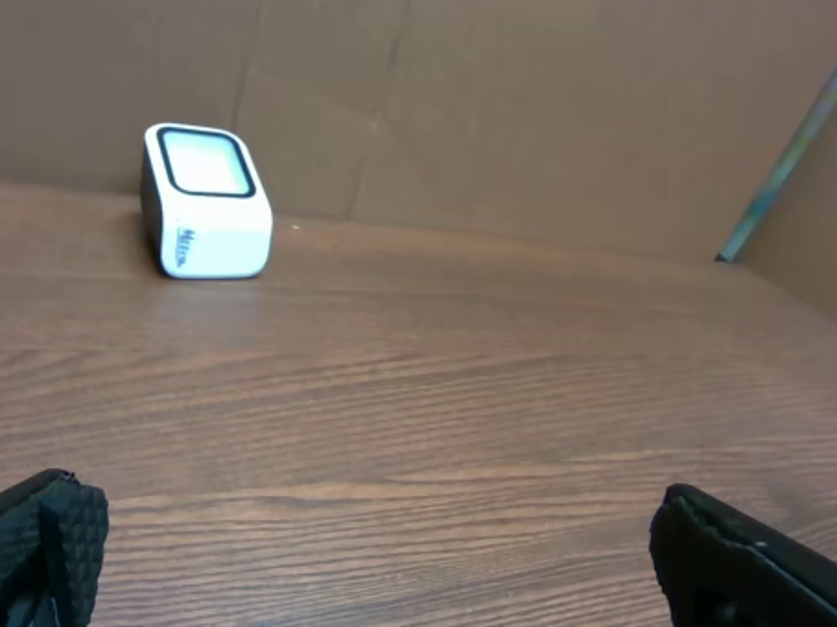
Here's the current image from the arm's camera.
<question>how far do the fingers have to go forward to get to the scanner
A rough figure will do.</question>
<answer>approximately 37 cm</answer>
<question>Which direction, left or right, aligns the end effector with the scanner?</question>
<answer>left</answer>
